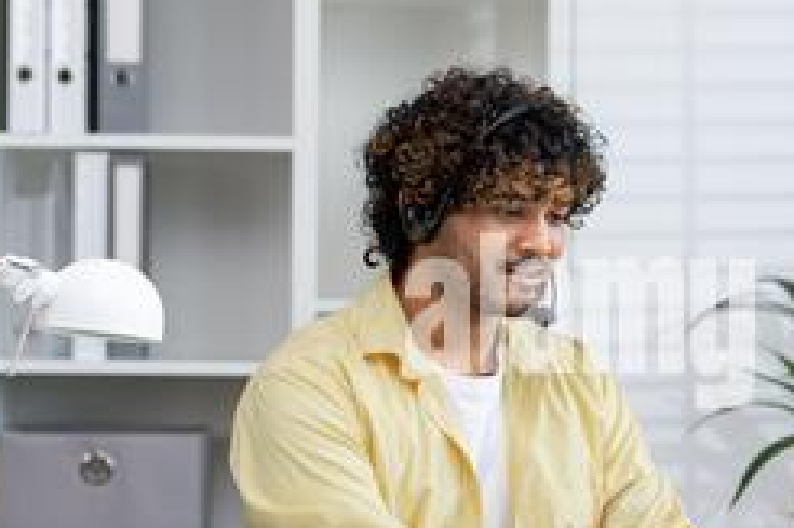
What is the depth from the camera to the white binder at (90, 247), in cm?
366.8
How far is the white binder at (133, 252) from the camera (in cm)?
367.4
